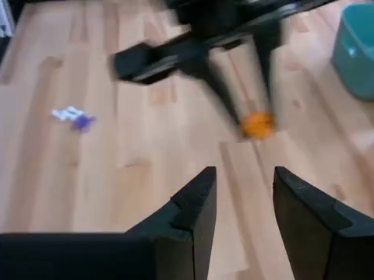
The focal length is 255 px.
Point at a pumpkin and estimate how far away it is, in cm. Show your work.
Location: (256, 123)
Edges: (241, 125), (273, 125)
Span in the image = 273 - 241 = 32 px
True span ~ 2.6 cm
Depth = focal length * true span / span in the image = 255 * 2.6 / 32 = 20.7 cm
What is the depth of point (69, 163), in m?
0.32
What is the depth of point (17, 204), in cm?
28.5
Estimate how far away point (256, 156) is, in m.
0.33
